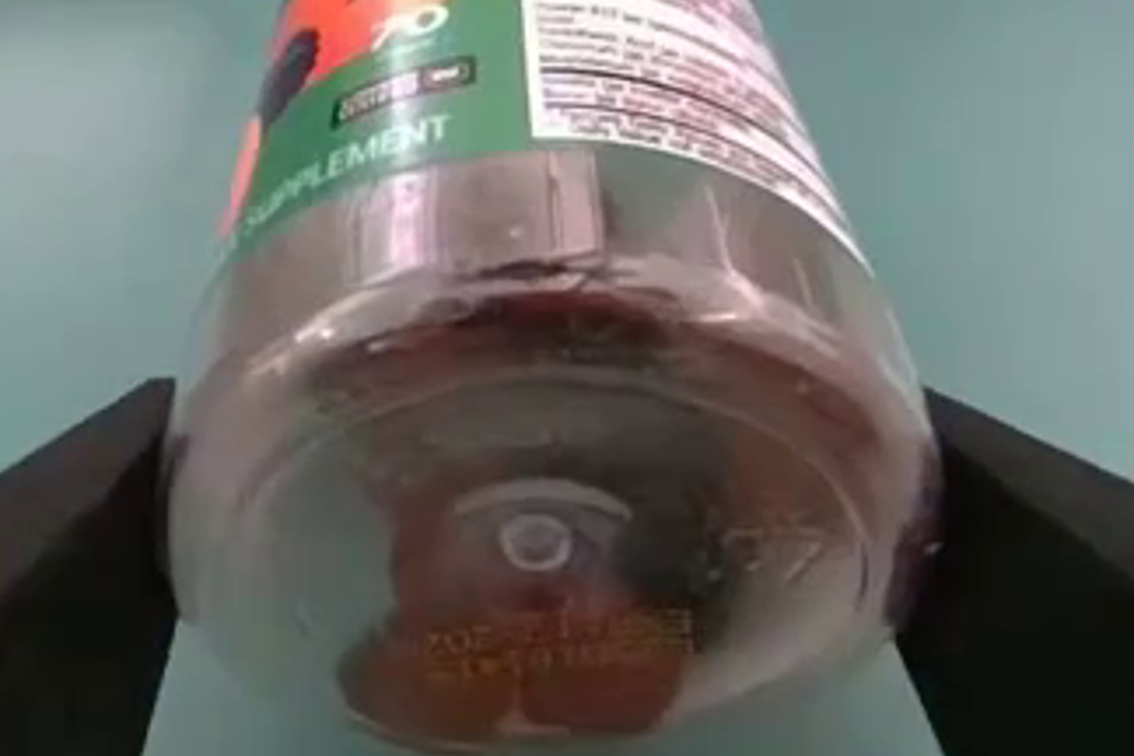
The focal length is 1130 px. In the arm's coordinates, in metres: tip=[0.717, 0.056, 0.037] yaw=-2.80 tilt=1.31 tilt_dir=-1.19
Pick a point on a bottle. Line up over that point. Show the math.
Bottle: at (551, 453)
Going straight down, the gripper lands at: (512, 417)
Gap right in the picture ≈ 0.002 m
Gap up in the picture ≈ -0.024 m
Picture right, in the arm's axes = (cos(yaw), sin(yaw)) = (cos(-2.80), sin(-2.80)) = (-0.942, -0.335)
Picture up, in the arm's axes = (-sin(yaw), cos(yaw)) = (0.335, -0.942)
Move = gap right · picture right + gap up · picture up = 0.002 · (-0.942, -0.335) + (-0.024) · (0.335, -0.942) = (-0.010, 0.022) m
Target = tip + move = (0.717, 0.056) + (-0.010, 0.022) = (0.707, 0.078) m
Length of the move = √((-0.010)² + 0.022²) = 0.024 m
Lined up before moving (within 0.02 m)? 0.024 ≥ 0.02, so no
